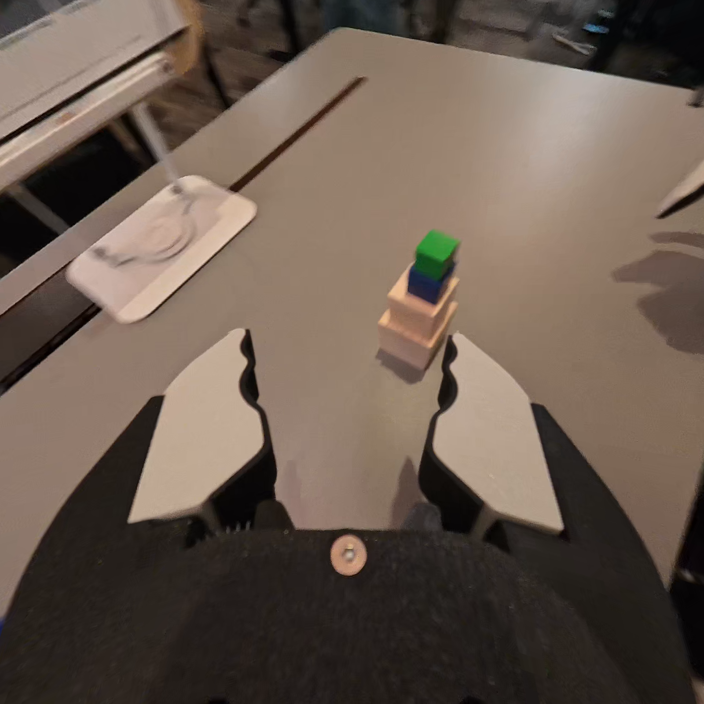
Operator: For the spot at (550, 22) and the spot at (520, 404), how much farther from the camera is the first in centimeters?
Robot: about 187 cm
Operator: Nearer to camera: the spot at (97, 233), or the spot at (176, 362)?
Robot: the spot at (176, 362)
Operator: Depth comparison between the spot at (469, 148) and the spot at (94, 139): which is farther?
Robot: the spot at (94, 139)
Operator: Estimate the distance between the camera and the spot at (514, 85). Use centimeters.
Robot: about 47 cm
Operator: Give an estimate of the distance between the spot at (550, 22) and the spot at (520, 404). Use centimeters.
Robot: about 315 cm
